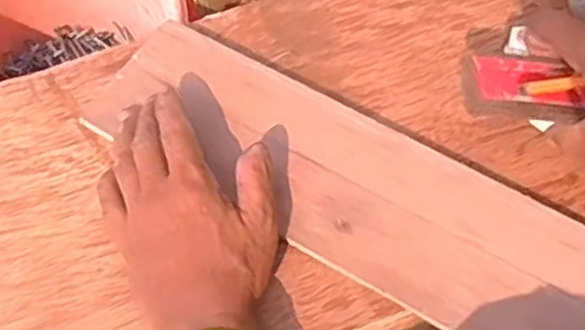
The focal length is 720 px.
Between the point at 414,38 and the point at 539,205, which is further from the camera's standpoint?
the point at 414,38

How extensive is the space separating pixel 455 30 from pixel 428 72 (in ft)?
0.142

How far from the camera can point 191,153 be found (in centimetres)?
43.7

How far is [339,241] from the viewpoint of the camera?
451 mm

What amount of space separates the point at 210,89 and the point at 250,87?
0.094 feet

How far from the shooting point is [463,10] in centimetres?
53.9

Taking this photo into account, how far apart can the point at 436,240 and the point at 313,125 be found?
0.114 meters

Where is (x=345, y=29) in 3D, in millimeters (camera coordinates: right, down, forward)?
(41, -104, 543)

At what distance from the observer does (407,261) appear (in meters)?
0.442

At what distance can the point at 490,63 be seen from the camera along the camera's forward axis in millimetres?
427

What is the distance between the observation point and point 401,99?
510 millimetres

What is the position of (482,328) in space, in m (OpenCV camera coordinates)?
(0.111, 0.095, 0.421)

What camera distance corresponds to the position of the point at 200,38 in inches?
20.78

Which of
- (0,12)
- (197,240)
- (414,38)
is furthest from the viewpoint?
(0,12)

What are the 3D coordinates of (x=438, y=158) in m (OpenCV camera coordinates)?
(0.096, -0.004, 0.471)

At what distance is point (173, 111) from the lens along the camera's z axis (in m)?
0.457

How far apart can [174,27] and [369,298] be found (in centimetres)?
24.3

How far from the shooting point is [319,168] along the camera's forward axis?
47.4cm

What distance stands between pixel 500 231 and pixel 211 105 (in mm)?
211

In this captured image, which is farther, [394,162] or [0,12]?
[0,12]

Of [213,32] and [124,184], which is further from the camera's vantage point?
[213,32]

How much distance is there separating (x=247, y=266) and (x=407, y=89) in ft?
0.608

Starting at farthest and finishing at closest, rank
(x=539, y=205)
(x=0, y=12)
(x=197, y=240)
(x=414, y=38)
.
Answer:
(x=0, y=12)
(x=414, y=38)
(x=539, y=205)
(x=197, y=240)
